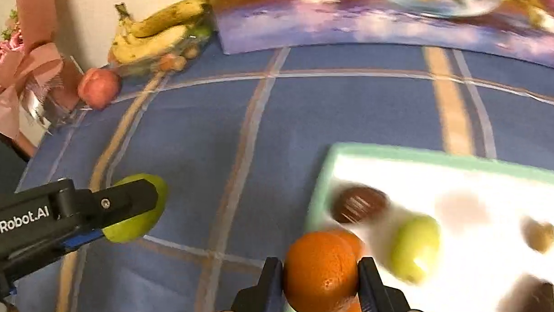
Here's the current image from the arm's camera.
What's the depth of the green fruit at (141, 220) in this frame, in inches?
The green fruit at (141, 220) sits about 4.6 in away.
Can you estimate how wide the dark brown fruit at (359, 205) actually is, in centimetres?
About 2.7 cm.
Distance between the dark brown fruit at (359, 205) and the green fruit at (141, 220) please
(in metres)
It's about 0.136 m.
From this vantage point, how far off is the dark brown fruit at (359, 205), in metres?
Looks like 0.190 m.
